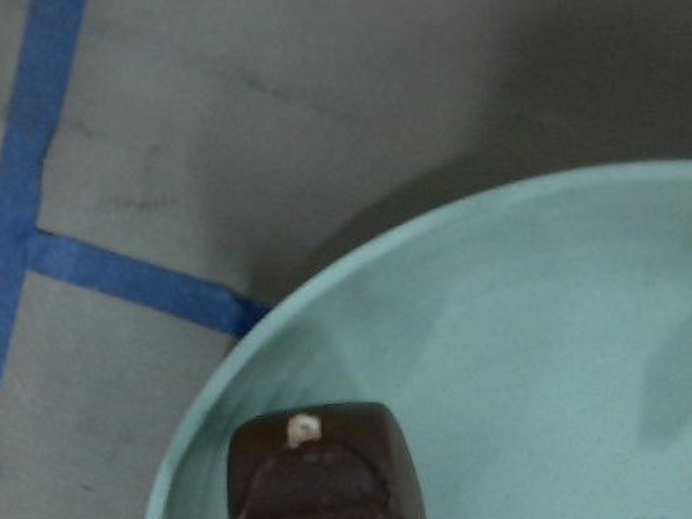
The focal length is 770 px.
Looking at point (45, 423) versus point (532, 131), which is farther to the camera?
point (45, 423)

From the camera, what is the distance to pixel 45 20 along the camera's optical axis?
0.470 ft

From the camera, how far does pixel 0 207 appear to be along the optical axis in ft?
0.517

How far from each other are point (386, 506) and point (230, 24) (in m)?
0.092

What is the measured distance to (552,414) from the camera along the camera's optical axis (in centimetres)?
17.1

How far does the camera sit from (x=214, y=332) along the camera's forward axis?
0.167m

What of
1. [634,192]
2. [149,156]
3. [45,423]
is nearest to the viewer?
[634,192]

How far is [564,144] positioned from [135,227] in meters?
0.087

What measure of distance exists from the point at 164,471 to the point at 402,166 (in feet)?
0.250

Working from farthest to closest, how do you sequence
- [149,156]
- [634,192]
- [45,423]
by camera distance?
[45,423]
[149,156]
[634,192]

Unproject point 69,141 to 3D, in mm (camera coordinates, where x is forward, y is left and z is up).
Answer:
(152, 55, 23)

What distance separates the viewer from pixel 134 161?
0.502 feet

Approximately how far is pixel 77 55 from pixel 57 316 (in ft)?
0.186

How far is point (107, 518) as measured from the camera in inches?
7.43

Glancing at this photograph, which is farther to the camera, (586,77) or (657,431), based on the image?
(657,431)

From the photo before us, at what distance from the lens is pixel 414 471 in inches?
6.31

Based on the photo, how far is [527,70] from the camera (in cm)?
14.5

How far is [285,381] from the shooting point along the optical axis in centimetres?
15.7

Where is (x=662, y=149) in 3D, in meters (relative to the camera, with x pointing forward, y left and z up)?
(0.150, -0.061, 0.021)

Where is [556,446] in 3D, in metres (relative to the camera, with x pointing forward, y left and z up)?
(0.174, -0.047, -0.042)

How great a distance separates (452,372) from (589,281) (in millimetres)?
34

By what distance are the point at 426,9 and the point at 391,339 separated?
0.066 meters

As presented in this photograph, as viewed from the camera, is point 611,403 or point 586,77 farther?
point 611,403
